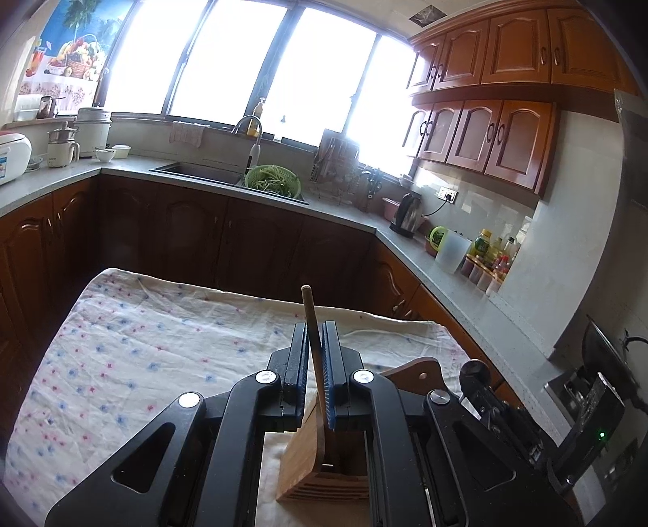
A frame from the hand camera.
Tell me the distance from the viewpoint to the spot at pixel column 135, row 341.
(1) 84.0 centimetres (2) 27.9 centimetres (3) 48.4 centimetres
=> 2
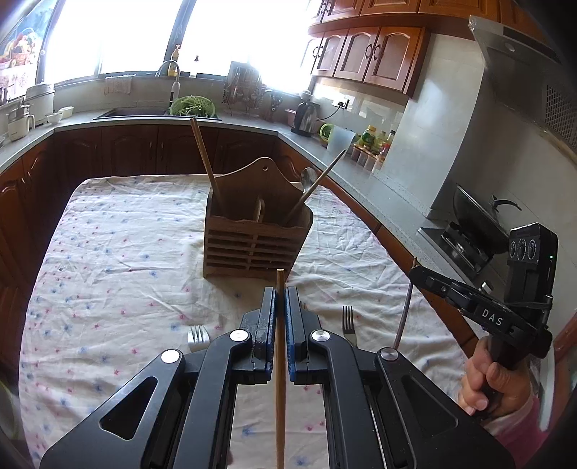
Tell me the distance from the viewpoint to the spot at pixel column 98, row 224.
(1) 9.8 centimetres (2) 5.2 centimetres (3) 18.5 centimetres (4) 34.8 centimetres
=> 4
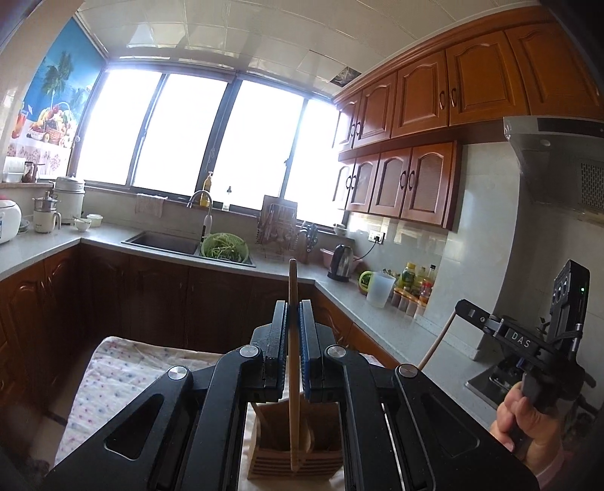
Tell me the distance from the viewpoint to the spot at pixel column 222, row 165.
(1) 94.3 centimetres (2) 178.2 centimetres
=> 2
